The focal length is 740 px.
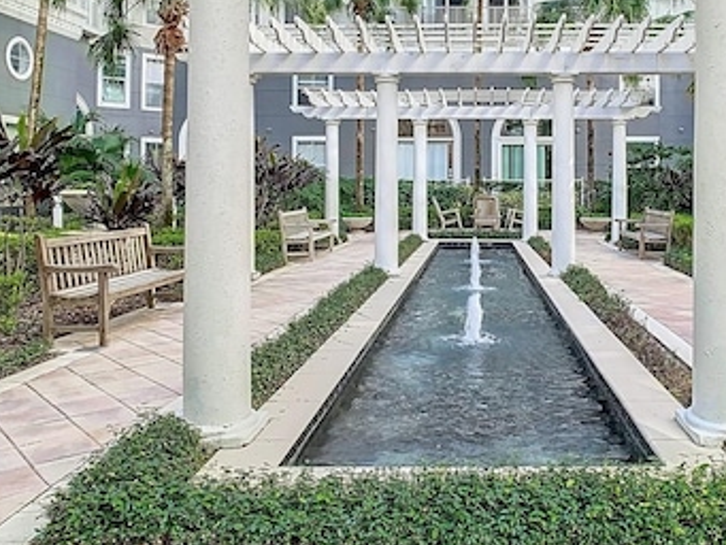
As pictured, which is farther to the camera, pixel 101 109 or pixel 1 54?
pixel 101 109

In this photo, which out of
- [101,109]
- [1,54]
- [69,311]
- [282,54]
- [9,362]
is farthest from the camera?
[101,109]

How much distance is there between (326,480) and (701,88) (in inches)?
110

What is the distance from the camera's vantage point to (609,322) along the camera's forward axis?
7.08 m

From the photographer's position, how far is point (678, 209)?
17683mm

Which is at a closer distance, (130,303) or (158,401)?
(158,401)

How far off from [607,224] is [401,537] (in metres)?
16.7

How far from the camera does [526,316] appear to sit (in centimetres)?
866

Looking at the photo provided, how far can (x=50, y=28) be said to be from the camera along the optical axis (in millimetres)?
18664

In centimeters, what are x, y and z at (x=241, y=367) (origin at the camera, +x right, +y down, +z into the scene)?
(-65, 51, 431)

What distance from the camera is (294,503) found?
318cm

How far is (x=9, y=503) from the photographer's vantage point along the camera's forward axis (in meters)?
3.78

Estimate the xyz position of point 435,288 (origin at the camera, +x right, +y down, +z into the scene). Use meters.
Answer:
(1.09, 0.22, 10.88)

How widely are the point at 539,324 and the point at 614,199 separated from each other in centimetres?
874

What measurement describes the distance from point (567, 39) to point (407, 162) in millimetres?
14404

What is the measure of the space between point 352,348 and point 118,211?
5.08m

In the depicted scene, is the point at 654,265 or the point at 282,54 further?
the point at 654,265

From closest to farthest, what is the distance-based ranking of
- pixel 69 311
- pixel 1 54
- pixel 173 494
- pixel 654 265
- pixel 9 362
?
pixel 173 494, pixel 9 362, pixel 69 311, pixel 654 265, pixel 1 54

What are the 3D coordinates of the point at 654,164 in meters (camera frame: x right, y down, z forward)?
(8.25, -3.02, 19.70)

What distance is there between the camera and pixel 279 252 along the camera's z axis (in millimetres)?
12980

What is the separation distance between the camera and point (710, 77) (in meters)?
3.70

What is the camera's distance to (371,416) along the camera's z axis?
5.14 m

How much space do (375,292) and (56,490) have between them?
239 inches
